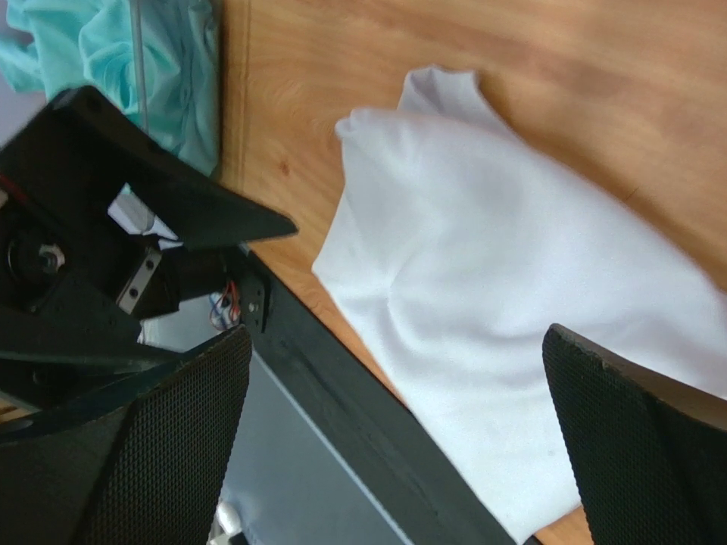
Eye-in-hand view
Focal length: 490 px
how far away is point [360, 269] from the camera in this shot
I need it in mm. It's 338mm away.
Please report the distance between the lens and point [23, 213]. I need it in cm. Maybe 22.6cm.
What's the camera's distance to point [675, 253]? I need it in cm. 19.4cm, roughly.
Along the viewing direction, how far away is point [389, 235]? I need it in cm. That's 30.3cm.
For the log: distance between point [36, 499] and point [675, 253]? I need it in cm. 21.9cm or so.
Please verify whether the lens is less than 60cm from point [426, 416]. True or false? true
